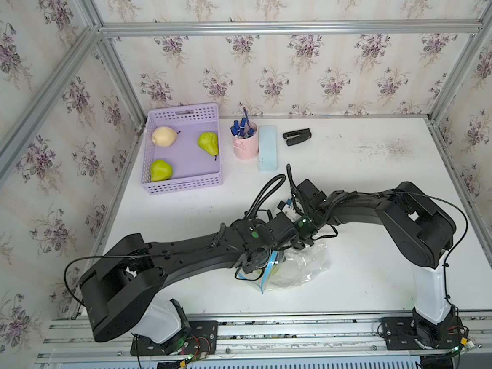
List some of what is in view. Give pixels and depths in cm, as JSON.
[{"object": "blue pens bundle", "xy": [243, 129], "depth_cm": 107.4}, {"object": "black stapler", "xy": [297, 136], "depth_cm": 113.4}]
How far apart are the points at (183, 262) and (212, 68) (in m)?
0.785
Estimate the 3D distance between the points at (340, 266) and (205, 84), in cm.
78.2
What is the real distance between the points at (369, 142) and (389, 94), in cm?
22.1
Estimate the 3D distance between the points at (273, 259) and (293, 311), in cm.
19.5
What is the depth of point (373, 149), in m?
1.134
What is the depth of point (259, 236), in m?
0.618
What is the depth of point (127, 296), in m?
0.417
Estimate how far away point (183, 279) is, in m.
0.508
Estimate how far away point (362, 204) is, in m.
0.616
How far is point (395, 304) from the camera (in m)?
0.819
